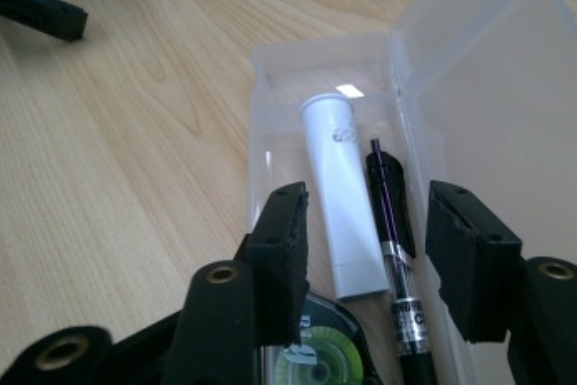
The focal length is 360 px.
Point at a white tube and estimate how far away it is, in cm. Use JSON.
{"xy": [344, 192], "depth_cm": 15.0}
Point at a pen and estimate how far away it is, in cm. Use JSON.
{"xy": [389, 210], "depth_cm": 15.6}
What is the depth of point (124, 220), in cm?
17.3
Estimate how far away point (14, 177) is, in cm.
18.9
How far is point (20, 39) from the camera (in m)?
0.237
